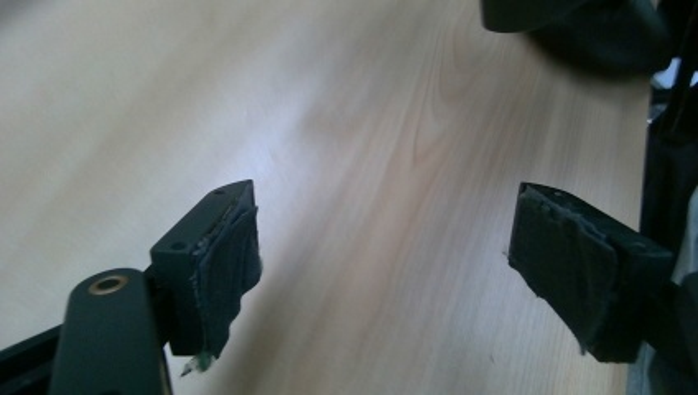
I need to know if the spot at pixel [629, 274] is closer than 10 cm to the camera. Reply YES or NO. YES
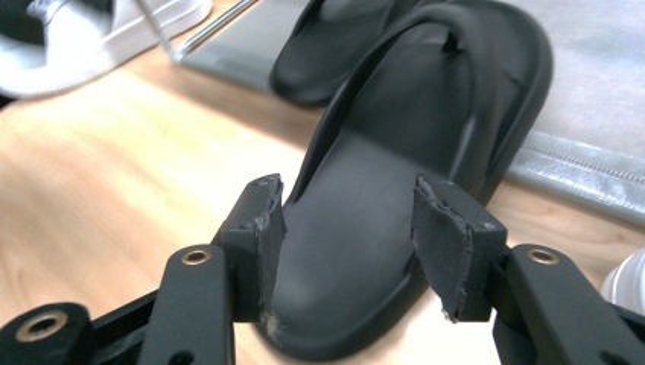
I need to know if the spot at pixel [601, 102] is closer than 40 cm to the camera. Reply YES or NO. YES
